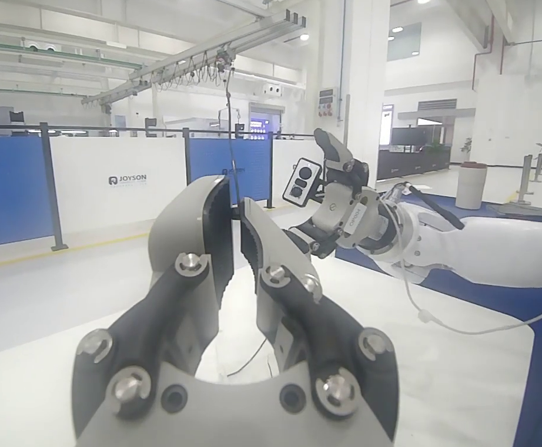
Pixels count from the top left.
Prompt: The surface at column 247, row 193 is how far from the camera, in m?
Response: ~4.14m

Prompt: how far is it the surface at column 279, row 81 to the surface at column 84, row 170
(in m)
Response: ~4.36m

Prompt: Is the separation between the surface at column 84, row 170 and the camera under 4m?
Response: Yes

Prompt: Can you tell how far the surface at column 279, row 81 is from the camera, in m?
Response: ~5.62m

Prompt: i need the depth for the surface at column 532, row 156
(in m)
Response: ~5.56m

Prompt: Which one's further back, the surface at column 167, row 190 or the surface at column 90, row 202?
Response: The surface at column 167, row 190

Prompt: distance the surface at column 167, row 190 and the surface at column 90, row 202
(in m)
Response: ~0.86m

